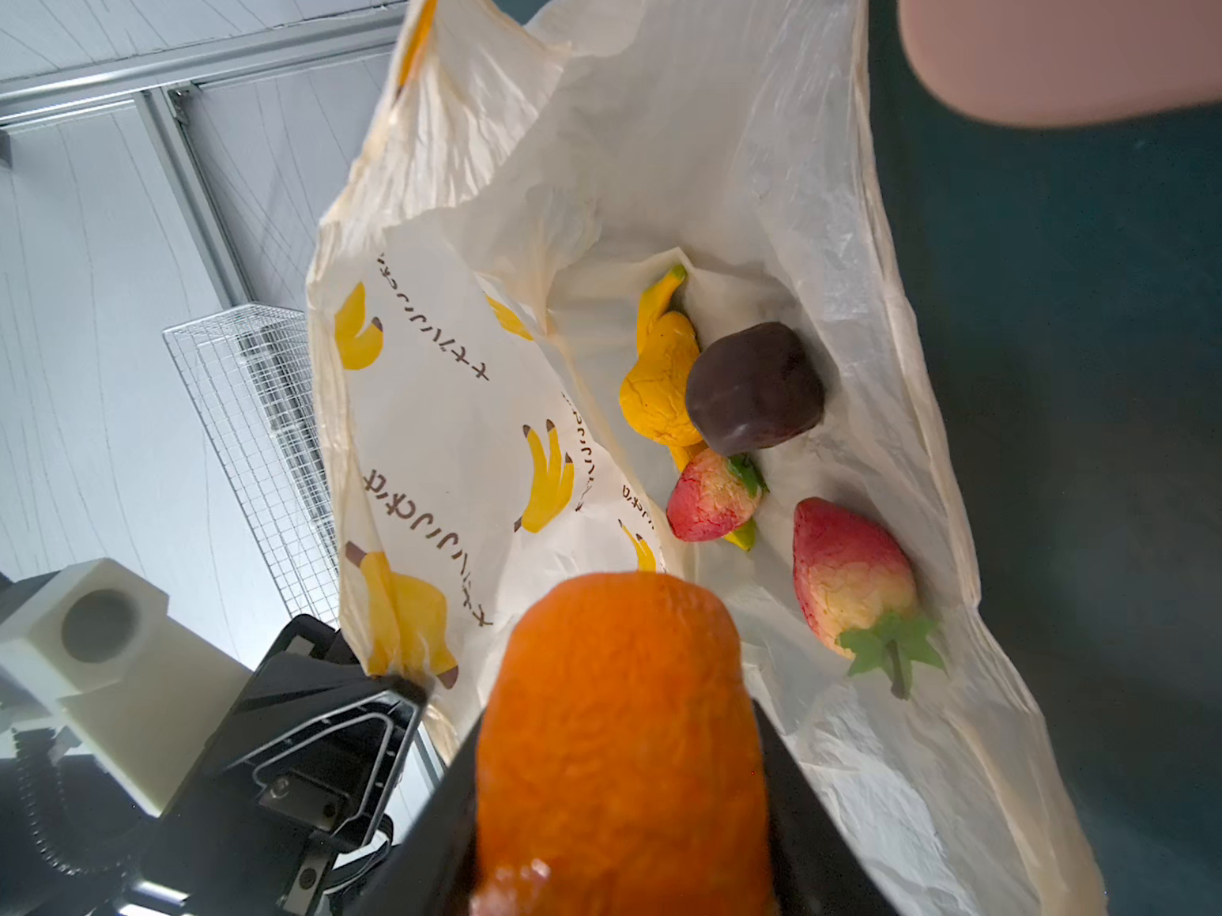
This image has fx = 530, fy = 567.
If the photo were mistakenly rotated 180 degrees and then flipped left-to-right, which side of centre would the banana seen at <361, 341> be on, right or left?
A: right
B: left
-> B
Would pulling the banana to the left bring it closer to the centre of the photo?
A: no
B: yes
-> A
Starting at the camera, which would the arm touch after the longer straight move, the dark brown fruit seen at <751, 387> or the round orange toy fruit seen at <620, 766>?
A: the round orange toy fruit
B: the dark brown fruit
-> B
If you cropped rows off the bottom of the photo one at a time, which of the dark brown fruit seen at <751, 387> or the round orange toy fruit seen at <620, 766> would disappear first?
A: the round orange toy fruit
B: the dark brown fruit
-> A
